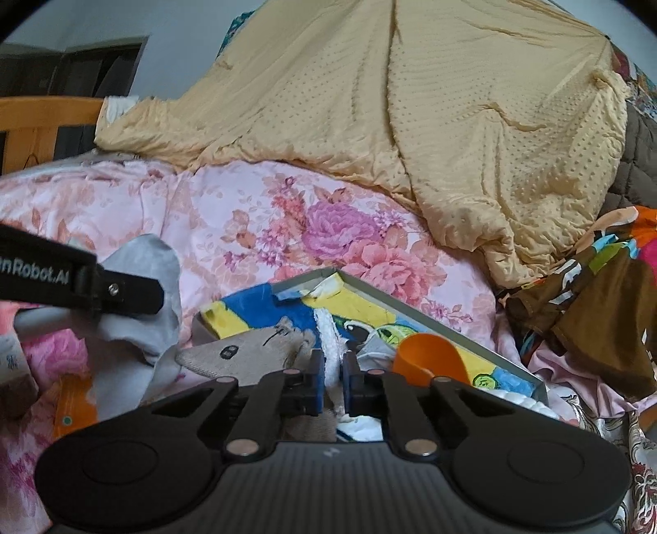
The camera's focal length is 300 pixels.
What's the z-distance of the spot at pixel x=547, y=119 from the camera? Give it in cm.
57.1

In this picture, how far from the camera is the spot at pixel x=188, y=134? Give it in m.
0.578

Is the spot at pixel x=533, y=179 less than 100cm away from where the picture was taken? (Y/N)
Y.

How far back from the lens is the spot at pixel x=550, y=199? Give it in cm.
51.3

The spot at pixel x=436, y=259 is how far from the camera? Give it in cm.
51.7

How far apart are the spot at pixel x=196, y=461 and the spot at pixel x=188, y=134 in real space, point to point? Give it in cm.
71.7

